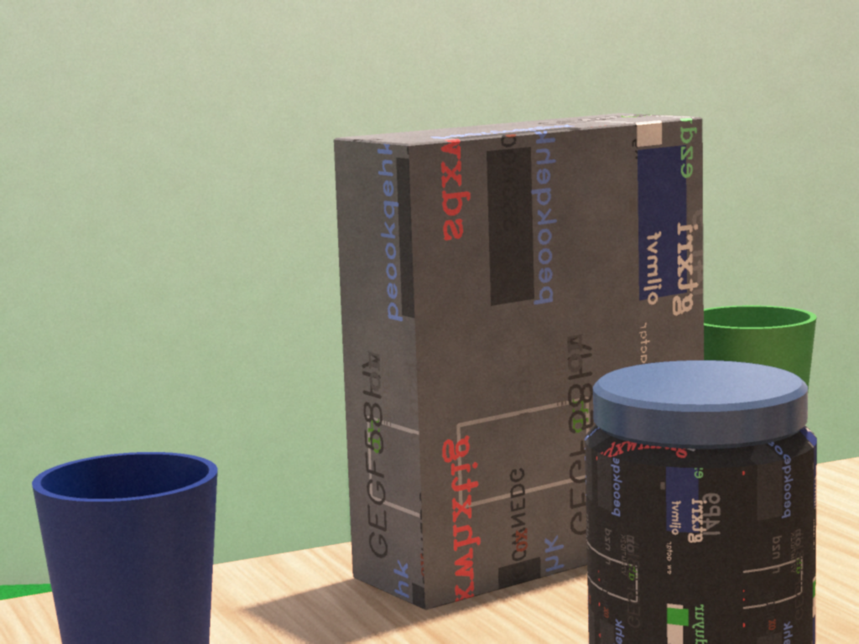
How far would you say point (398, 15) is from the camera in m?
3.315

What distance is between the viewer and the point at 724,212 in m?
3.380

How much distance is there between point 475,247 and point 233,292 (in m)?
2.699

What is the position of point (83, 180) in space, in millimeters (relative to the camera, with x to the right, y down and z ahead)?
(-671, -274, 3375)

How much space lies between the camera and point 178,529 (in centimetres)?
60.3

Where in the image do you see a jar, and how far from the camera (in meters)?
(700, 506), 0.566 meters

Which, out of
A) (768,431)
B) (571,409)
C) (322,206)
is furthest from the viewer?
(322,206)

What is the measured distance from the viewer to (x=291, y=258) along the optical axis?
3.401 m

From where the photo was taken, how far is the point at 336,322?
3424 mm

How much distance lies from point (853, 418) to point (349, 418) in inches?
110.78

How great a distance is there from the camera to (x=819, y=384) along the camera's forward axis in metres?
3.442

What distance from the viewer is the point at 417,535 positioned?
752 mm

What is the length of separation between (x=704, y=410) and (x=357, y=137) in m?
0.258

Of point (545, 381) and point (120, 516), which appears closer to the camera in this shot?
point (120, 516)

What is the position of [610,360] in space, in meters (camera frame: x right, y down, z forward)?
(0.083, 0.018, 0.799)

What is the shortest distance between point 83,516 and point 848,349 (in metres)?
2.988

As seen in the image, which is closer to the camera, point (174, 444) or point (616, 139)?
point (616, 139)

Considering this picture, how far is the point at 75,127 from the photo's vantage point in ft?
11.013
